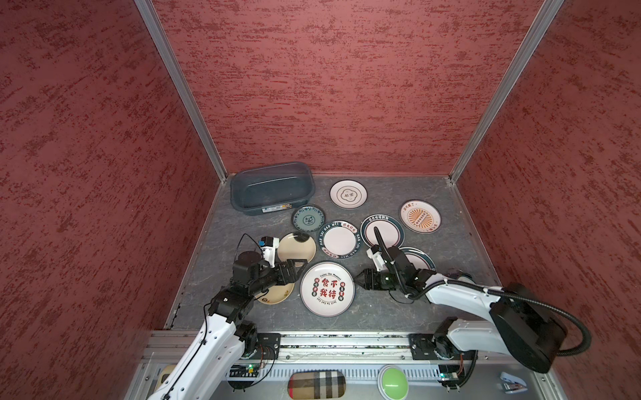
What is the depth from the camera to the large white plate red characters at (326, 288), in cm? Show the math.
Edge pixels: (307, 308), (346, 269)
Actual span ≈ 19.0 cm
Span in pixels = √((346 − 307)² + (308 − 269)²) = 55 px
Focal length ≈ 240 px
Distance = focal length × actual span ÷ span in pixels = 240 × 19.0 ÷ 55 = 82.9 cm
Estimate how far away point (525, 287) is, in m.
0.467
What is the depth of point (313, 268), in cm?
90.2
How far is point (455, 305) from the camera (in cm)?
56.2
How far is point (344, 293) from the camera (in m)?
0.856
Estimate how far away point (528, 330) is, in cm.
42.9
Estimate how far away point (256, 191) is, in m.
1.177
